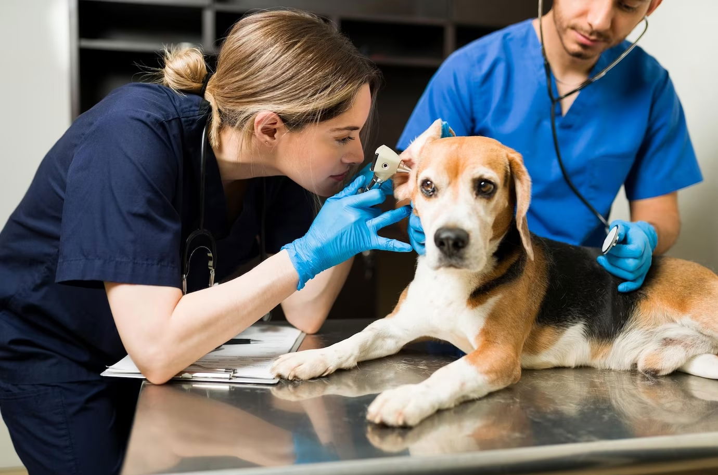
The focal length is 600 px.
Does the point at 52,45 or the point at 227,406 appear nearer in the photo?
the point at 227,406

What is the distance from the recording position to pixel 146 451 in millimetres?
854

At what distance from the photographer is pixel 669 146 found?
187 centimetres

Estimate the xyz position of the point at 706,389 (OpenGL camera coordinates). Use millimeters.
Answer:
(706, -309, -1212)

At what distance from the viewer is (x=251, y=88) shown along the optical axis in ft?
4.33

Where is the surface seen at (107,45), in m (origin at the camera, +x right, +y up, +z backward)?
(-1.30, 0.99, -3.08)

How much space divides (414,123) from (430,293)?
793mm

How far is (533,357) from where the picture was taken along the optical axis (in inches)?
52.0

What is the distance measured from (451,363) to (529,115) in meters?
0.97

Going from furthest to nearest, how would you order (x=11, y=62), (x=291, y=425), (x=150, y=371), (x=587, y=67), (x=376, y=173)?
(x=11, y=62)
(x=587, y=67)
(x=376, y=173)
(x=150, y=371)
(x=291, y=425)

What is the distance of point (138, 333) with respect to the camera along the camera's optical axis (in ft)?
3.60

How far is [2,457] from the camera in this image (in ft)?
9.20

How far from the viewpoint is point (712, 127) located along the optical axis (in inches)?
82.9

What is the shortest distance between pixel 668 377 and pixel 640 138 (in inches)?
32.5

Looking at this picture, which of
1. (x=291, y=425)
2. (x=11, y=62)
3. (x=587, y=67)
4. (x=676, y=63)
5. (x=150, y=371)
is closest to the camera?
(x=291, y=425)

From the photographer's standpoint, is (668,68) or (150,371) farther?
(668,68)

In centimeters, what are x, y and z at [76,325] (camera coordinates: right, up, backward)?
(-64, -20, -136)

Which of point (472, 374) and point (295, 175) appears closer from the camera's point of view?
point (472, 374)

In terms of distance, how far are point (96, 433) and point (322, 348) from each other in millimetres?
574

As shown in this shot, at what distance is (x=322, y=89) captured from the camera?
1.30 m

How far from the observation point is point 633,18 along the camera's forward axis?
5.44 ft

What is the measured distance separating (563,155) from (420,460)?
4.27 ft

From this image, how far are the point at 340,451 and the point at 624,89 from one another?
59.3 inches
